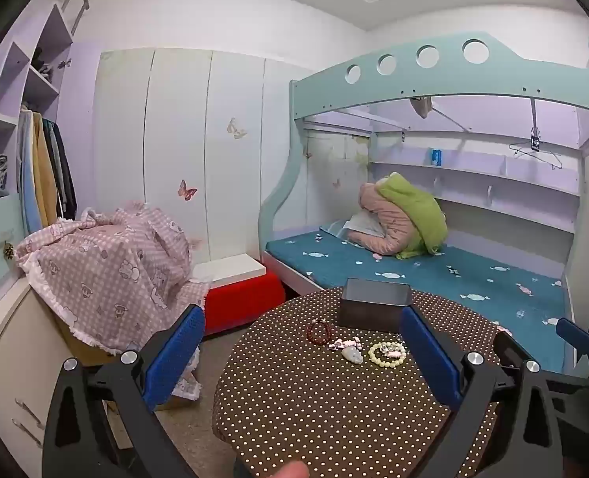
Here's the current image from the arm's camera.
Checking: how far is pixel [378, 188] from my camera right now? Approximately 1590 millimetres.
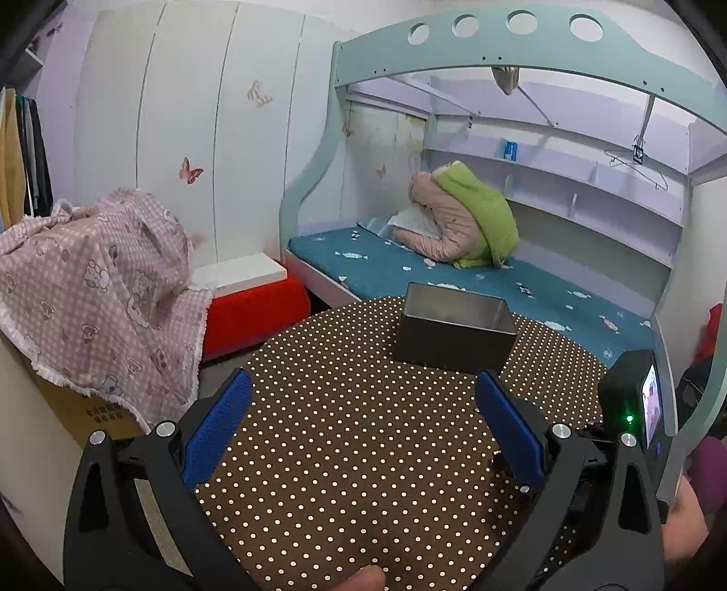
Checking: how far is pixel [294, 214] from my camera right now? Approximately 1508 millimetres.
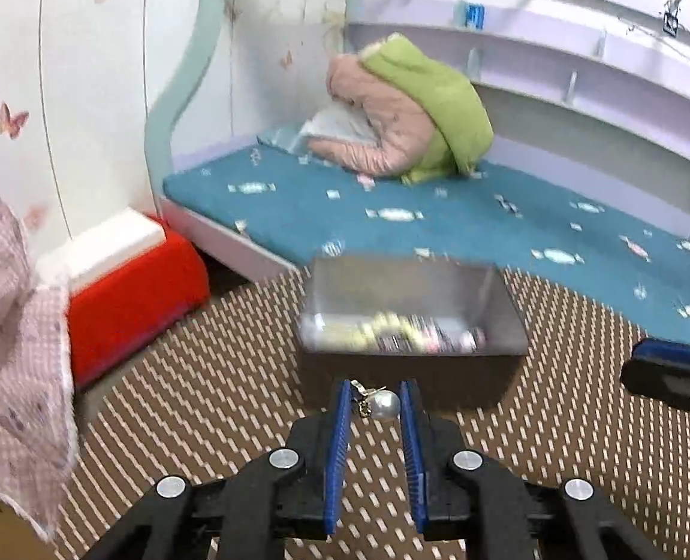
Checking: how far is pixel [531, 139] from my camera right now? Approximately 1426 millimetres.
